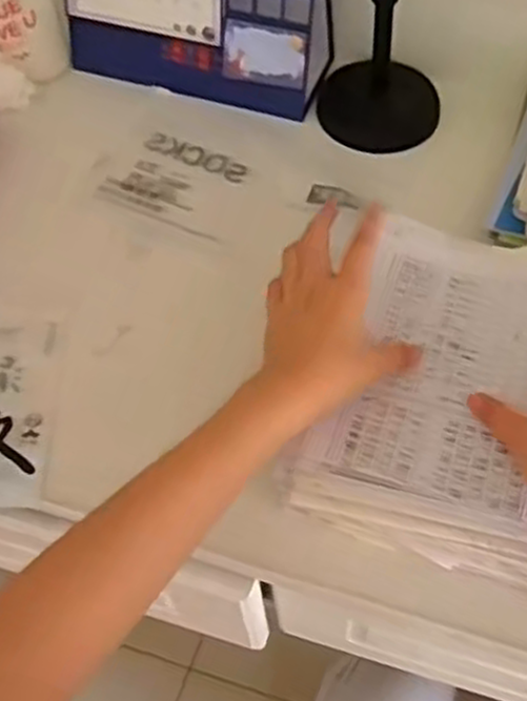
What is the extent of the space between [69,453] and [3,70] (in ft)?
1.26

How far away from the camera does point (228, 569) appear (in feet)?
1.72

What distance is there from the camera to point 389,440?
483 millimetres

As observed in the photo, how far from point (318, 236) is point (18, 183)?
1.053 ft

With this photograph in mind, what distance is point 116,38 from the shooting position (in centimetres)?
77.0

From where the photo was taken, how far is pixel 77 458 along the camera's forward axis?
1.853ft

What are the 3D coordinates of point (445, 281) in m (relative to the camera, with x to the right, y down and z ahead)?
(0.130, -0.046, 0.556)

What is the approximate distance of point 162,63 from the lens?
757 mm

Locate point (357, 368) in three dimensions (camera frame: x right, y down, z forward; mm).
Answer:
(55, 12, 455)

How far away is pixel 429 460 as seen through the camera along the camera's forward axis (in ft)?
1.55

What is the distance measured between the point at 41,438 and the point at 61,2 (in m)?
0.41

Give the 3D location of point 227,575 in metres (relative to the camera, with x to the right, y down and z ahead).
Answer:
(-0.022, 0.152, 0.525)

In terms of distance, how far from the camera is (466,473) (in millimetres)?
465

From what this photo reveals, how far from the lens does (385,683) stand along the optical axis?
26.97 inches

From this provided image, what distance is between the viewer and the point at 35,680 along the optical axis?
0.34 m
